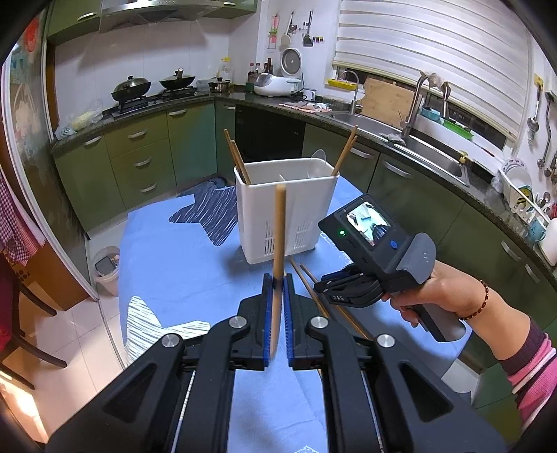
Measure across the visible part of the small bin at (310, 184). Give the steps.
True size ≈ 16.1 cm
Edge pixels: (285, 159), (292, 254)
Size in the image = √((292 − 285)² + (254 − 159)²) = 95 px
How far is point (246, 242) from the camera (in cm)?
32.2
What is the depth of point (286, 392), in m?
0.210
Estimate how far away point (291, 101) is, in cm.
117.3
